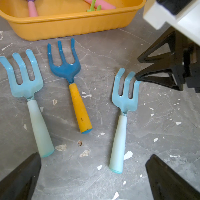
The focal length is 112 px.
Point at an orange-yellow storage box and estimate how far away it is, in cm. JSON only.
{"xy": [72, 25], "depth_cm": 26.3}
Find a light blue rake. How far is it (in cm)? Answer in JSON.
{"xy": [122, 121], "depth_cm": 24.1}
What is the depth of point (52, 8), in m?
0.32
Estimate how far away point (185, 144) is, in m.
0.26
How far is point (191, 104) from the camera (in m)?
0.30
